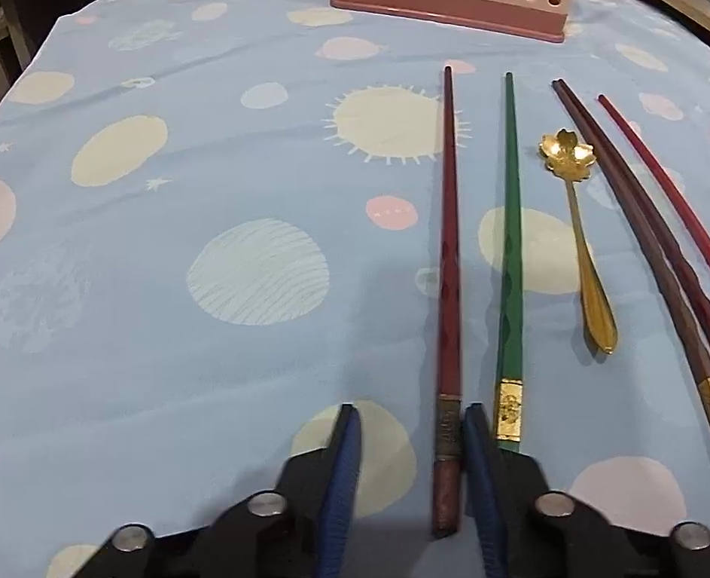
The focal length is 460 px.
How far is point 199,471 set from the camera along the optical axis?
0.119 m

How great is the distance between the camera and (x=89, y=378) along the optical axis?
13.4 cm

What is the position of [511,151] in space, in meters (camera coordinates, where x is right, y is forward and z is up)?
(0.072, 0.203, 0.065)

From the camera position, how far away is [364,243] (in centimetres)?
16.8

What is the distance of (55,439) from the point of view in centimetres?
12.0

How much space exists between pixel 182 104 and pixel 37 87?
0.437 feet

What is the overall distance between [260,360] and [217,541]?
0.075m

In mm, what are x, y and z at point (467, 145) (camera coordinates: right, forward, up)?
(52, 206, 68)

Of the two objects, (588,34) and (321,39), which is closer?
(321,39)

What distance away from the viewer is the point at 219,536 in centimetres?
7.0

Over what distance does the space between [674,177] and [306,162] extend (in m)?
0.195

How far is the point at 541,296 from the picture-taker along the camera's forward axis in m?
0.156

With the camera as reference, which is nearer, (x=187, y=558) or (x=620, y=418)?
(x=187, y=558)

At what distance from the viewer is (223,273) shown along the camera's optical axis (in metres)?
0.159

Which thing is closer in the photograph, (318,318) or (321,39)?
(318,318)

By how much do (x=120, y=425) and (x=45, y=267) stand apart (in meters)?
0.082

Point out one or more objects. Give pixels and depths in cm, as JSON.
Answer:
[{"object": "tabletop", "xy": [123, 275], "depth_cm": 15.8}, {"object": "dark red chopstick", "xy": [451, 290], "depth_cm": 15.6}]

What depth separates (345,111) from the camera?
21.8cm
